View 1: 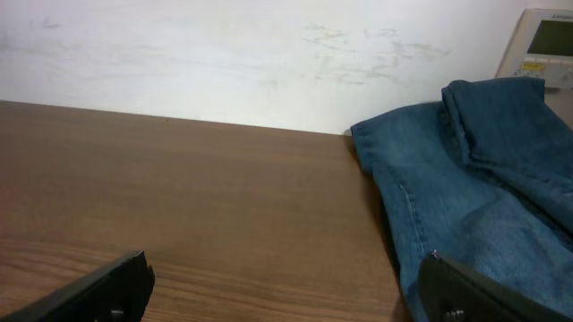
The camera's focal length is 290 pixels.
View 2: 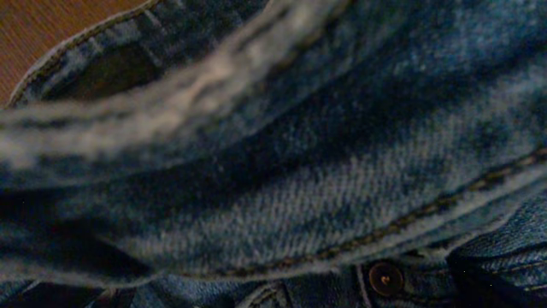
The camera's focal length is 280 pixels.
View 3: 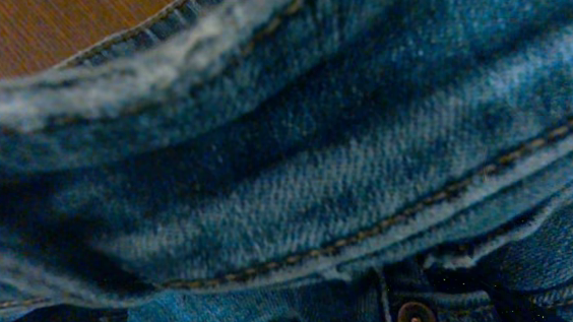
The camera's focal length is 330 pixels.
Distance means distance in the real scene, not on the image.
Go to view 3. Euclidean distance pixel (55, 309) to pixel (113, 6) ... 4.2 inches
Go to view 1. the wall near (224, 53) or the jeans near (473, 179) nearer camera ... the jeans
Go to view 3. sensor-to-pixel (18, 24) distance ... 5.0 inches
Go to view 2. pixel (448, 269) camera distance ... 2.9 inches
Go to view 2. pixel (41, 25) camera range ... 4.6 inches
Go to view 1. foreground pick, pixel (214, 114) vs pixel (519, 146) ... pixel (519, 146)
